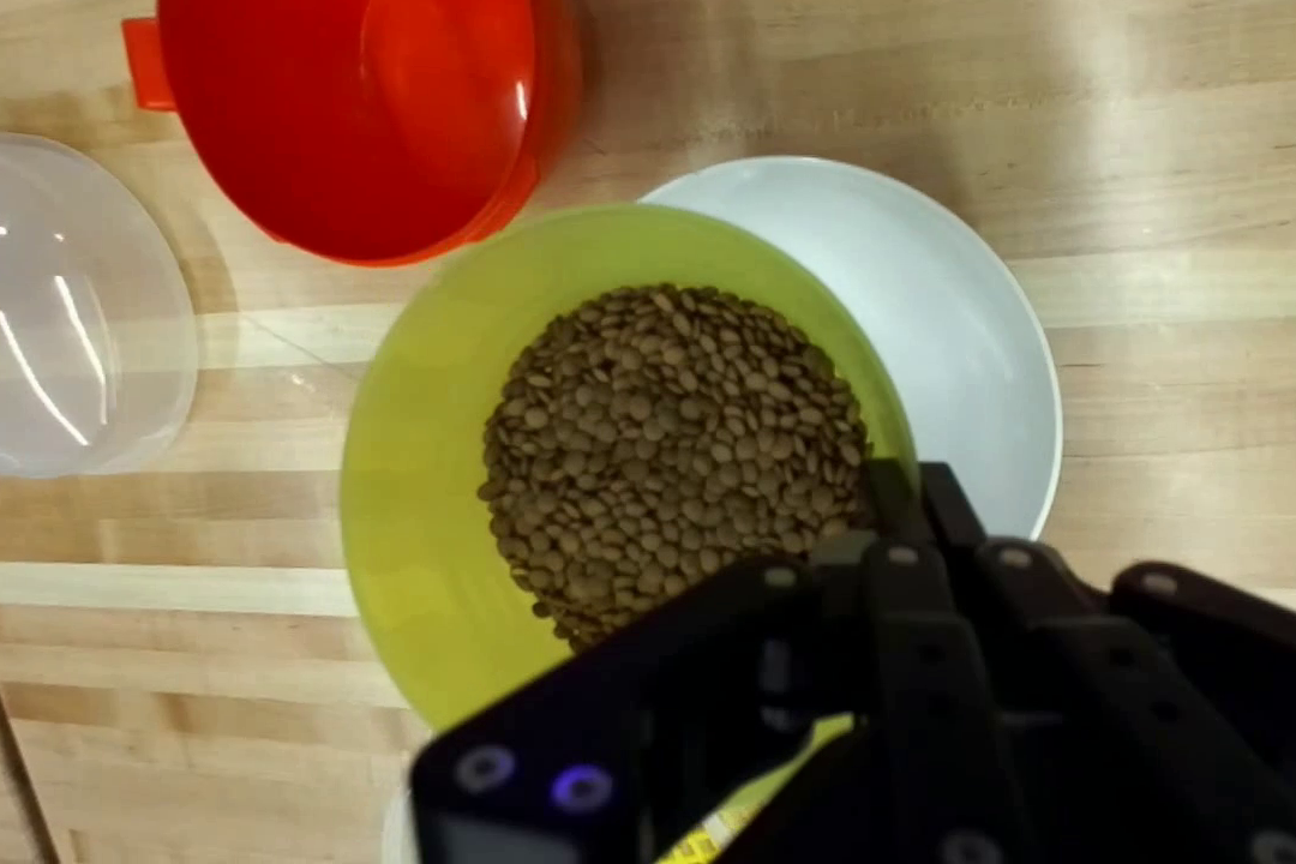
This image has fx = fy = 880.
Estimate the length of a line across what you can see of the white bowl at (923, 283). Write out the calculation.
Actual span: about 13.3 cm
Opposite edges: (749, 159), (1060, 457)
Apparent span = sqrt((1060 - 749)^2 + (457 - 159)^2) = 431 px
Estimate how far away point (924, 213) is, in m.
0.27
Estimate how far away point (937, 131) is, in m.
0.32
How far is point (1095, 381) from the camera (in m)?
0.33
